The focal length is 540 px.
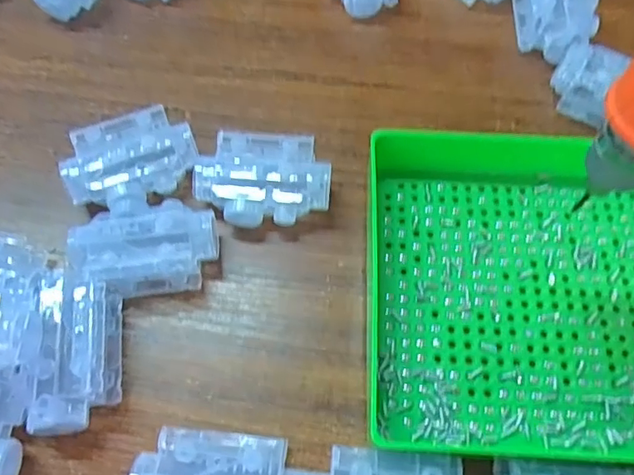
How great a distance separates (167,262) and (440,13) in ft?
0.80

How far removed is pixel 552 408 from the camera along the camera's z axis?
239 millimetres

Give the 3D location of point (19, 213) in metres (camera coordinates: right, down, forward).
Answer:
(-0.162, -0.013, 0.287)

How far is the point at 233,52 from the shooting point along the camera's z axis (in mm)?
336

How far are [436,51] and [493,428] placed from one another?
0.745 ft

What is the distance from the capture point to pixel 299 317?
0.27m

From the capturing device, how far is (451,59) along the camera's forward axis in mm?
342

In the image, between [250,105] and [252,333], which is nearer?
[252,333]

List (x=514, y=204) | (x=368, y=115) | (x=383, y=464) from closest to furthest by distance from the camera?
(x=383, y=464), (x=514, y=204), (x=368, y=115)

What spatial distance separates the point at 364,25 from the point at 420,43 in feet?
0.12

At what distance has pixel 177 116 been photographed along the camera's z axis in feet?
1.03

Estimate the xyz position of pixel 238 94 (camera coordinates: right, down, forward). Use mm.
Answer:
(-48, -86, 324)

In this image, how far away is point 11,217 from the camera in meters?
0.28

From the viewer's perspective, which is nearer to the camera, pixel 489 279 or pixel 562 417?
pixel 562 417

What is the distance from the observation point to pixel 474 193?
0.29m

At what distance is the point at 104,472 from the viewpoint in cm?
23.4

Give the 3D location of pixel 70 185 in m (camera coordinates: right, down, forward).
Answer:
(-0.124, -0.026, 0.267)

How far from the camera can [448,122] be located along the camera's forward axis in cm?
32.4

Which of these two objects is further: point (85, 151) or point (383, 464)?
point (85, 151)

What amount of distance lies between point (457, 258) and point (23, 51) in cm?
29.0

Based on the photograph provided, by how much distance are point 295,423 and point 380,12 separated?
0.852ft

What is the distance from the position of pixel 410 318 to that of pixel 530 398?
0.06 m

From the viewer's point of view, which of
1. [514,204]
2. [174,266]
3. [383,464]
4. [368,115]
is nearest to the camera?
[383,464]
